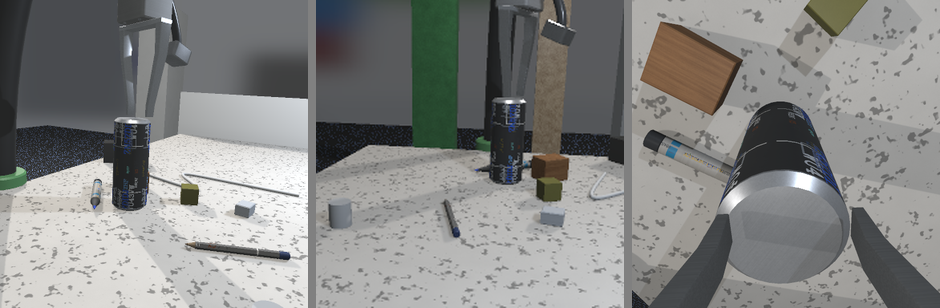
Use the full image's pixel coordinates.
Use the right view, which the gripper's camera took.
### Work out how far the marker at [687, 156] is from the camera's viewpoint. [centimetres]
About 21.9 centimetres.

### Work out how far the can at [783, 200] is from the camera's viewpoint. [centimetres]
About 9.8 centimetres.

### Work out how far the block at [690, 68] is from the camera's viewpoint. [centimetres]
About 17.2 centimetres.

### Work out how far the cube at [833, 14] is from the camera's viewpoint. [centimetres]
About 17.2 centimetres.

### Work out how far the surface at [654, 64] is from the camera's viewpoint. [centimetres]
About 17.0 centimetres.

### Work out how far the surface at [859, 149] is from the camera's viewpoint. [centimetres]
About 23.6 centimetres.

